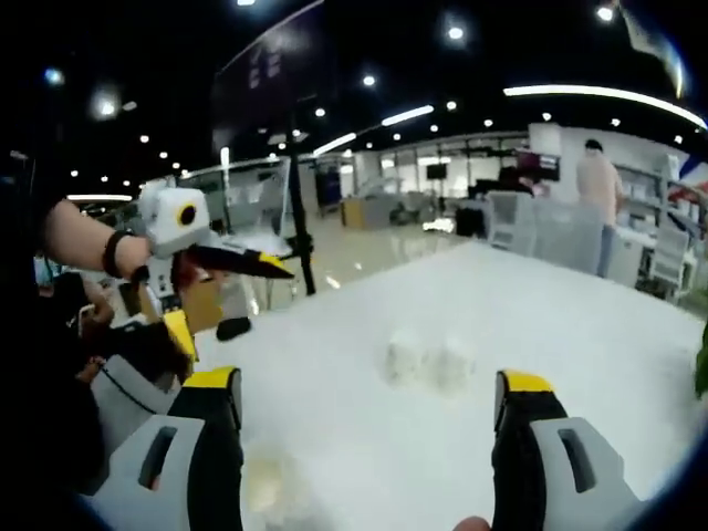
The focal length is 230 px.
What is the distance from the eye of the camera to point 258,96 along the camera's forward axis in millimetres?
487

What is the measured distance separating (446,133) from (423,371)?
240.96 inches

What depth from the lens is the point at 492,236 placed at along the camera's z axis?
6.640 feet

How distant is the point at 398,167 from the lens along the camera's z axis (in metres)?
5.449

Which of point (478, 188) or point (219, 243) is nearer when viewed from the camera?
point (219, 243)

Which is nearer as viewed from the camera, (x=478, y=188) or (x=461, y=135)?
(x=478, y=188)

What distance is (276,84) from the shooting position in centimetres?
44.4

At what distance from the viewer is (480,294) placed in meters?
0.598

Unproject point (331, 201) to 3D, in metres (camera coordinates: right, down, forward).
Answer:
(-0.874, -1.701, 5.717)

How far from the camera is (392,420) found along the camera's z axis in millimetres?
275

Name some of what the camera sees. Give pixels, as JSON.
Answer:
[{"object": "single cup", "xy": [271, 488]}]

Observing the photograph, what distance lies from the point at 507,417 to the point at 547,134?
5407 mm

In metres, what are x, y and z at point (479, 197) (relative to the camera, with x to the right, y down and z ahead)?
(2.216, -1.404, 4.061)

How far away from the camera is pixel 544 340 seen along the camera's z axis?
0.370 metres

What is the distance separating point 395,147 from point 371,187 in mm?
1213

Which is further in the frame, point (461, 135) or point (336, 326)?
point (461, 135)

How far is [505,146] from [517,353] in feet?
19.347

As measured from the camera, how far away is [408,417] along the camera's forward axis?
277 millimetres
